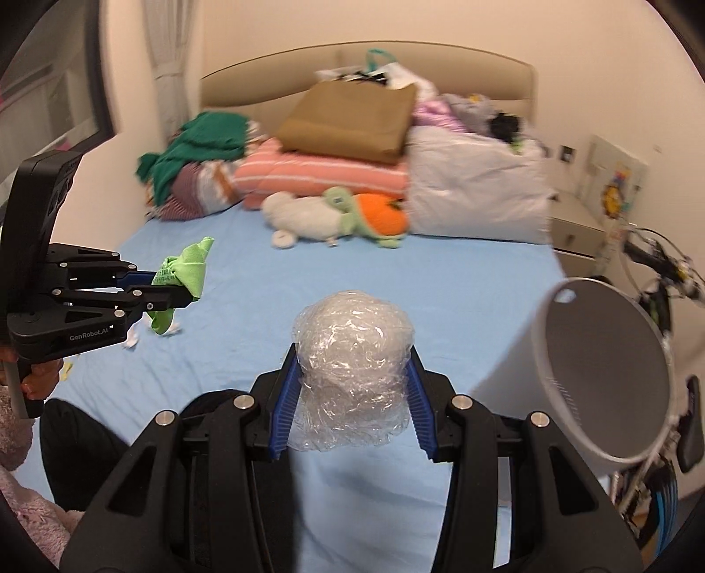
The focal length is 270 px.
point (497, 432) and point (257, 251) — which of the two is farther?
point (257, 251)

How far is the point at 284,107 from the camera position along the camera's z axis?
1105 millimetres

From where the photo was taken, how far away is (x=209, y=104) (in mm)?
1143

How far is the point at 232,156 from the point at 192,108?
1.954 ft

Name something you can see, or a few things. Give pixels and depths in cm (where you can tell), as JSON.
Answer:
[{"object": "blue bed sheet", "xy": [397, 273], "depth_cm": 67.3}, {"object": "green wrapper", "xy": [185, 269], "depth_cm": 16.7}, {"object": "grey bin", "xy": [608, 375]}]

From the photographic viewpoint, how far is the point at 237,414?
7.0cm

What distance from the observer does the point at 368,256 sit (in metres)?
0.727

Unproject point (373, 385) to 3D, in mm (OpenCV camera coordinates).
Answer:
(9, 42, 106)

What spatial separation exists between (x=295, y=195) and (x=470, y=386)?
730mm

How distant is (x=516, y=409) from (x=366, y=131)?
77.1 centimetres

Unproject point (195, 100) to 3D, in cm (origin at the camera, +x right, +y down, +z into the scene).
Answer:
(-87.4, -102.8, 107.7)

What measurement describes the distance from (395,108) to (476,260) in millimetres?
529

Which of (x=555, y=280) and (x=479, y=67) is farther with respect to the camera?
(x=479, y=67)

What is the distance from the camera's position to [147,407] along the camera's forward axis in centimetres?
41.0

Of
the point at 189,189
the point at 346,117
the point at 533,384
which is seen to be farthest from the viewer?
the point at 189,189

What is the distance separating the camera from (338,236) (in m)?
0.785

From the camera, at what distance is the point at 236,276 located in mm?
699

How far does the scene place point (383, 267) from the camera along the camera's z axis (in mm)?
691
